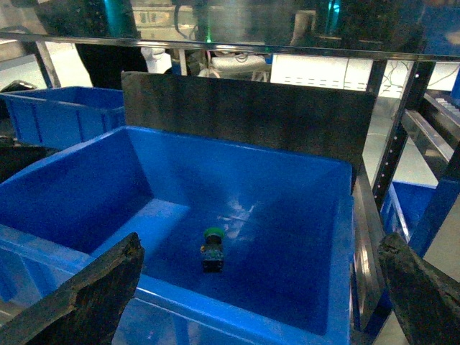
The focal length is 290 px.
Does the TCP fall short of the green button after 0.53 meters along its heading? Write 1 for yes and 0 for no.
0

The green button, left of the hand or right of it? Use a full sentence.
Relative to my fingers, the green button is on my left.

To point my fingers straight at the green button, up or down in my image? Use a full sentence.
In the camera picture, the vertical way to aim at the green button is down.

